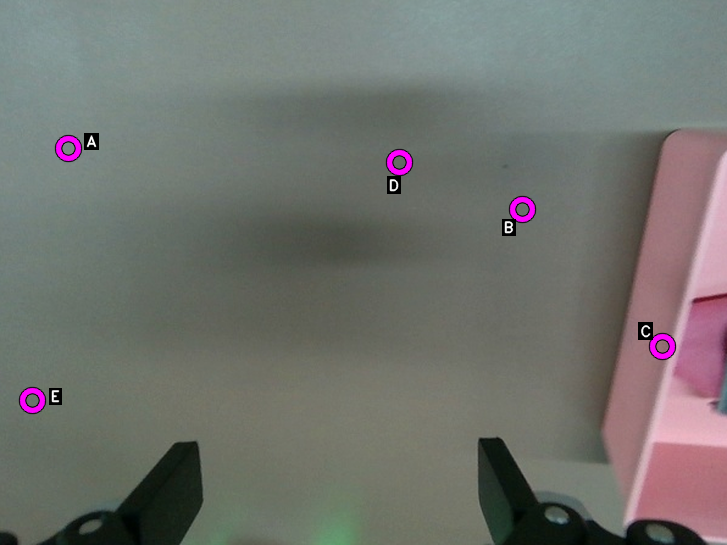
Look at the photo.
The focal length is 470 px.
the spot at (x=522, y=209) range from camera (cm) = 39.2
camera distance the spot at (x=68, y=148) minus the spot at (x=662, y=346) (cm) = 10.0
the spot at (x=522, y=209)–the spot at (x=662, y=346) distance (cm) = 14.8
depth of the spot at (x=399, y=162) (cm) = 39.3
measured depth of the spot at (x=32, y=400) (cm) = 57.8
